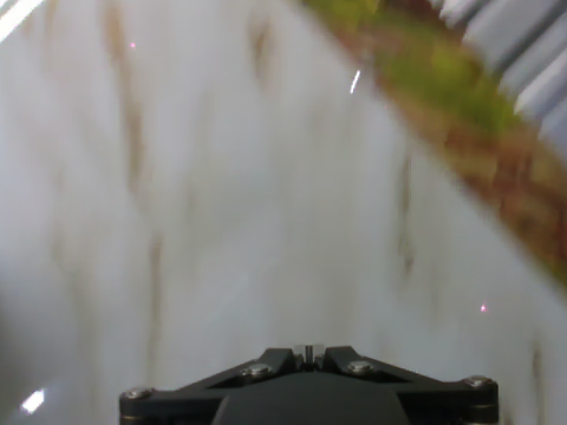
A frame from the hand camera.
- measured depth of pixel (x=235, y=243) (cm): 35.6
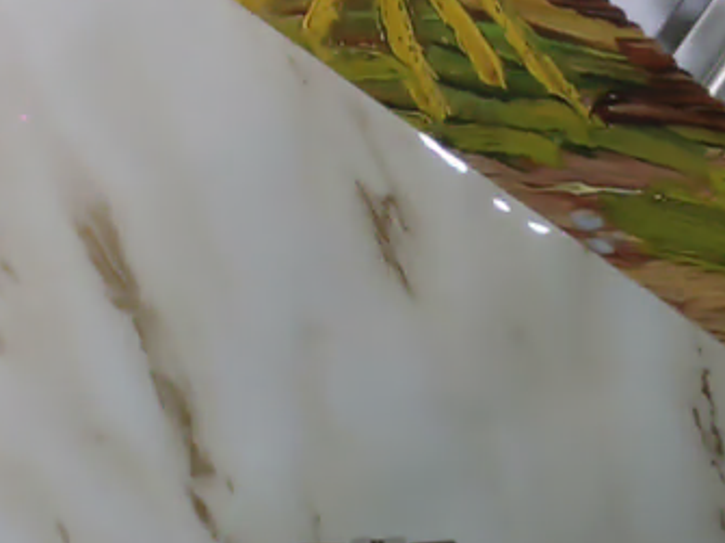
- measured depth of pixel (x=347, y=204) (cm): 34.3
